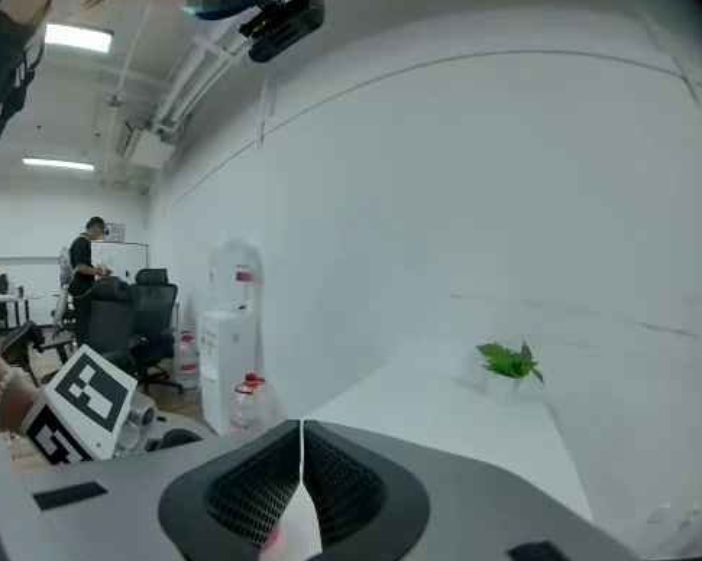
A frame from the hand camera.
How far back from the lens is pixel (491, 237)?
73.1 centimetres.
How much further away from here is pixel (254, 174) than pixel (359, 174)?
42.6 centimetres.
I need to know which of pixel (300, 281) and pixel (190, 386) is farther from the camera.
Pixel (190, 386).
